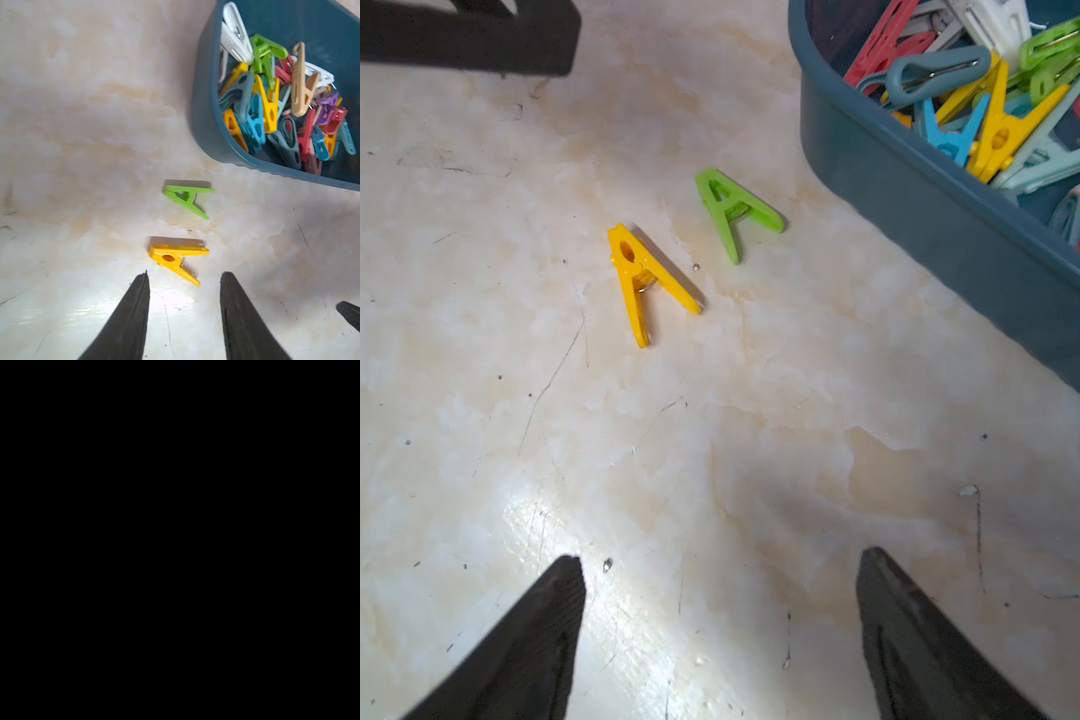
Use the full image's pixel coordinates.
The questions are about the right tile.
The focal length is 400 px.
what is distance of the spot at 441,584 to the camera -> That's 17 centimeters.
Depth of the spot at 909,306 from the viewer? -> Around 18 centimeters.
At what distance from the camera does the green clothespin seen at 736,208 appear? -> Close to 19 centimeters.
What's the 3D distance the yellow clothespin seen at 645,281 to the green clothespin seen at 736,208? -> I'd say 5 centimeters.
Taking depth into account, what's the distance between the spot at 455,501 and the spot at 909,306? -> Looks like 22 centimeters.
